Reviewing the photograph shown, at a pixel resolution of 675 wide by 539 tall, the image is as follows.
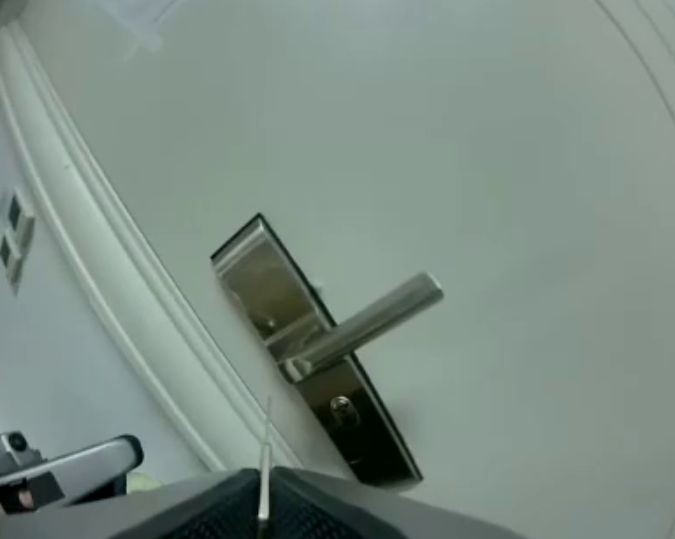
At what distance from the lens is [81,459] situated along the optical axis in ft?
0.267

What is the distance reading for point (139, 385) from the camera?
0.281 metres

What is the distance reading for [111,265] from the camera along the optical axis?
0.822 feet

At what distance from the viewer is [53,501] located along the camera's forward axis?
0.055 metres

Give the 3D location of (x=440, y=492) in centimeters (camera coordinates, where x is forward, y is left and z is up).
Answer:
(24.8, -14.0, -24.9)

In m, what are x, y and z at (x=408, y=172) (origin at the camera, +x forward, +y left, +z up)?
(0.227, -0.059, 0.079)

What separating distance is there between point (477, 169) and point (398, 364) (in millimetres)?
180

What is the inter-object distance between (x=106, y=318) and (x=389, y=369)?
33.6 centimetres

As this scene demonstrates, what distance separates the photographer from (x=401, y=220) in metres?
0.231

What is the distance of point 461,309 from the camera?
0.760ft

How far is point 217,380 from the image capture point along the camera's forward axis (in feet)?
0.863

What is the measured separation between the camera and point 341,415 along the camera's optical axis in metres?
0.243

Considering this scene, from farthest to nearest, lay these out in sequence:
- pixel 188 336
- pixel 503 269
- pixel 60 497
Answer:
pixel 188 336
pixel 503 269
pixel 60 497

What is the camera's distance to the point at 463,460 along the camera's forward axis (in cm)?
24.1

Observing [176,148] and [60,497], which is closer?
[60,497]

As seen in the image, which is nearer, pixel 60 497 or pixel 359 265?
pixel 60 497

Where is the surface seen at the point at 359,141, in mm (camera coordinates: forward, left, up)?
(229, -21, 108)

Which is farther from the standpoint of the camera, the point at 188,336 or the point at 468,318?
the point at 188,336

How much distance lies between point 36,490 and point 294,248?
0.879ft

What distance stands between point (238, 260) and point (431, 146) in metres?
0.194

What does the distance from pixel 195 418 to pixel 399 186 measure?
1.078 ft

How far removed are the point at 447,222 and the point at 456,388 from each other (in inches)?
5.89

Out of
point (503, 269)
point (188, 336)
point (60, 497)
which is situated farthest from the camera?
point (188, 336)
